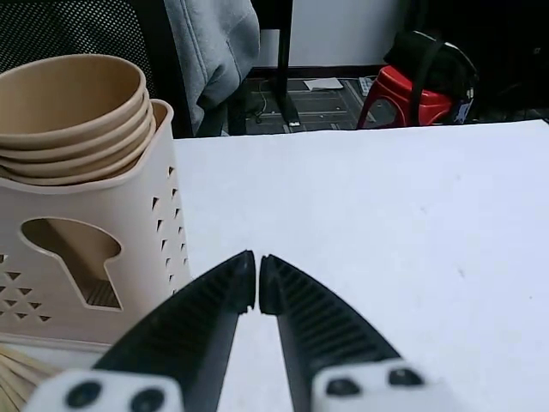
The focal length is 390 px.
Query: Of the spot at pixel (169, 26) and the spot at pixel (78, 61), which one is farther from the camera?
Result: spot at pixel (169, 26)
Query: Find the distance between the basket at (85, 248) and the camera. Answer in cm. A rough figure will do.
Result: 21
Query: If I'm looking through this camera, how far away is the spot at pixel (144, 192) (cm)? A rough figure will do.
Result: 18
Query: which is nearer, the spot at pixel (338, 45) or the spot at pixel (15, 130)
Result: spot at pixel (15, 130)
